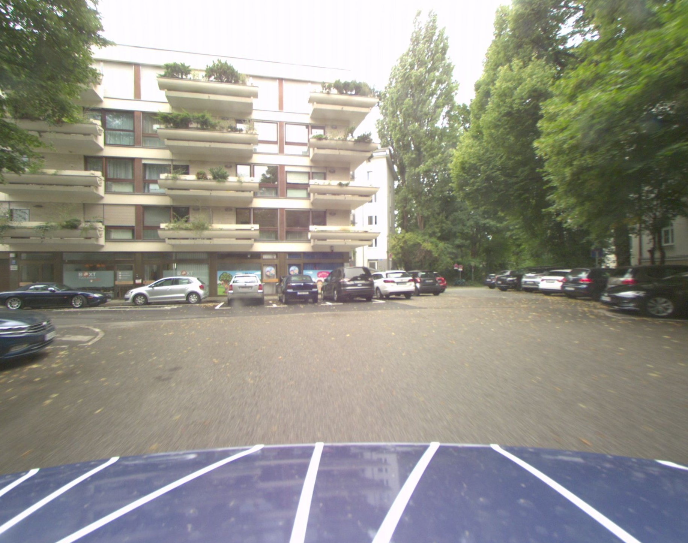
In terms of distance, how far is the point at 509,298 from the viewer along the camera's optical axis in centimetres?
1777

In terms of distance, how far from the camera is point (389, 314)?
11817 millimetres

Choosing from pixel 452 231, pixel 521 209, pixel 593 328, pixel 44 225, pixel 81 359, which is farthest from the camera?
pixel 452 231

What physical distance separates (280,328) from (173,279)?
9945 mm

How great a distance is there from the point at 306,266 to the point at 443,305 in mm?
10033

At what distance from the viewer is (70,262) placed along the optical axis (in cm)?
1818

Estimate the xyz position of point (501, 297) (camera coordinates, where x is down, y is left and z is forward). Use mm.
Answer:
(1415, -8380, 19019)

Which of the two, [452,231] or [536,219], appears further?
[452,231]

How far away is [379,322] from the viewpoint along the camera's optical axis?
33.8ft

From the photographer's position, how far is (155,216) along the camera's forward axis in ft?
64.4

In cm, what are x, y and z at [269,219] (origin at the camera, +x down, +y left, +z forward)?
(-395, 572, 2560)

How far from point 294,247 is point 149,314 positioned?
10.0 m

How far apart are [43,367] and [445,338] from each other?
7.98 metres

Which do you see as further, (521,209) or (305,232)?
(521,209)

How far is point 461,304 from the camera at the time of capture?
15105 mm

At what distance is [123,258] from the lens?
22271 mm

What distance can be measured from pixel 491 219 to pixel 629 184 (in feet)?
114

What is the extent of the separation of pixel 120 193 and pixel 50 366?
1696 centimetres

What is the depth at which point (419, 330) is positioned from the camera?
8.82 meters

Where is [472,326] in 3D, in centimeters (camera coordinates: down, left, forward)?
(148, -338, 935)

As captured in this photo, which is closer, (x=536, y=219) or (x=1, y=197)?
(x=1, y=197)

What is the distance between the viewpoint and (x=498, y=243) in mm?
50349

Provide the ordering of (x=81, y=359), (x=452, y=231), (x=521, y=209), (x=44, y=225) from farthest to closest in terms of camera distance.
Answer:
(x=452, y=231) → (x=521, y=209) → (x=44, y=225) → (x=81, y=359)
